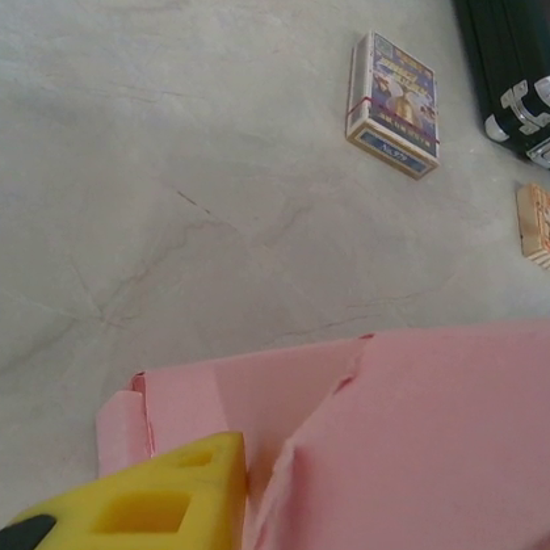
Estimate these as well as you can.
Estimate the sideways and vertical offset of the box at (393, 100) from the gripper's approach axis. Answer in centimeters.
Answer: The gripper should go 6.5 cm right and 2.6 cm up.
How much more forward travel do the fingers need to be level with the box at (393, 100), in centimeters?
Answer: Approximately 26.2 cm.
